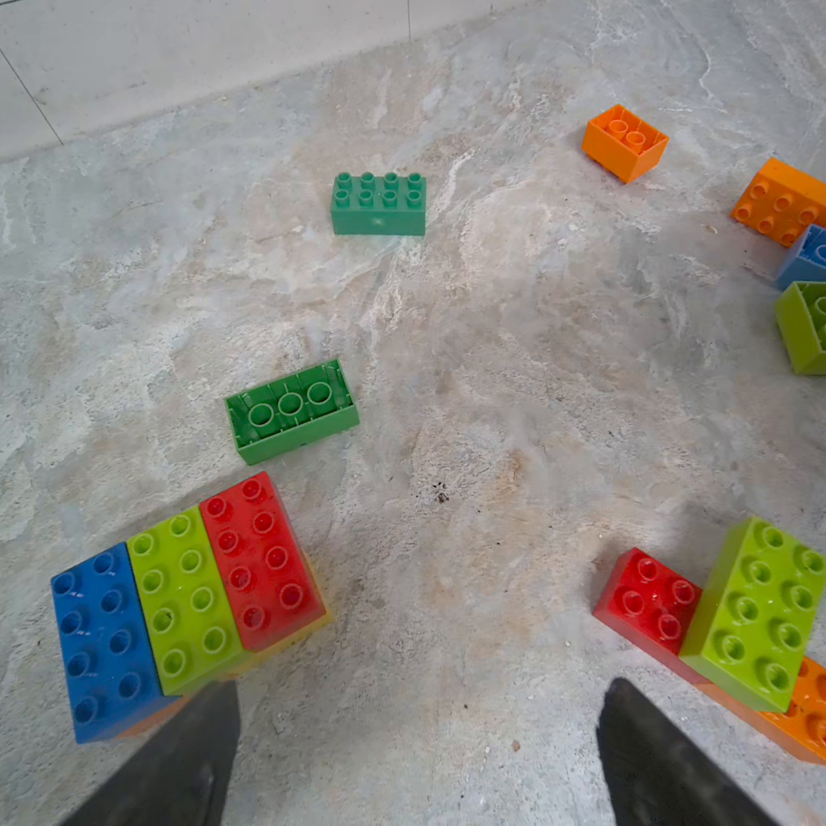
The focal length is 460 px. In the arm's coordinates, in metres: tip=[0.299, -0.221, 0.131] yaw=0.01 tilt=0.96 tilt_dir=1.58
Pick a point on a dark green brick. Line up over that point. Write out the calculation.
Dark green brick: at (375, 204)
Where the gripper would land: (422, 695)
Gap right in the picture ~ -0.027 m
Gap up in the picture ~ 0.263 m
Picture right, in the arm's axes = (cos(yaw), sin(yaw)) = (cos(0.01), sin(0.01)) = (1.000, 0.010)
Picture up, in the arm's axes = (-sin(yaw), cos(yaw)) = (-0.010, 1.000)
Move = gap right * picture right + gap up * picture up = -0.027 * (1.000, 0.010) + 0.263 * (-0.010, 1.000) = (-0.030, 0.263) m
Goal = tip + move = (0.299, -0.221) + (-0.030, 0.263) = (0.269, 0.042) m
Length of the move = sqrt((-0.030)**2 + 0.263**2) = 0.265 m
Lined up already (within 0.02 m)? 0.265 >= 0.02, so no
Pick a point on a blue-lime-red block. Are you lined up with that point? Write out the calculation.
Blue-lime-red block: at (113, 683)
Where the gripper would land: (422, 695)
Gap right in the picture ~ -0.113 m
Gap up in the picture ~ 0.004 m
Picture right, in the arm's axes = (cos(yaw), sin(yaw)) = (cos(0.01), sin(0.01)) = (1.000, 0.010)
Picture up, in the arm's axes = (-sin(yaw), cos(yaw)) = (-0.010, 1.000)
Move = gap right * picture right + gap up * picture up = -0.113 * (1.000, 0.010) + 0.004 * (-0.010, 1.000) = (-0.113, 0.003) m
Goal = tip + move = (0.299, -0.221) + (-0.113, 0.003) = (0.186, -0.218) m
Length of the move = sqrt((-0.113)**2 + 0.003**2) = 0.113 m
Lined up (within 0.02 m)? 0.113 >= 0.02, so no
